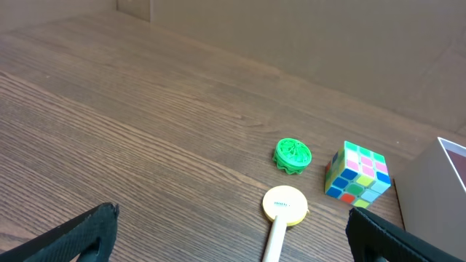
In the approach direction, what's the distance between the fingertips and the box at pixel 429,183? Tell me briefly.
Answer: 6.5 in ahead.
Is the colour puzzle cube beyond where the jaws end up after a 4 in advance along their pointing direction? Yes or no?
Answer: yes
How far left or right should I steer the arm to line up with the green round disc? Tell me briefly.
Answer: Should be 3.2 in to the right.
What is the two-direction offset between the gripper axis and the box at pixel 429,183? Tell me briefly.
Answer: Go 9.7 in to the right and 4.5 in down.
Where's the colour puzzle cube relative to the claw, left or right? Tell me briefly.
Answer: Confirmed: right.
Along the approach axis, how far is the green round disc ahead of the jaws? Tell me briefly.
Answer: 8.3 in.
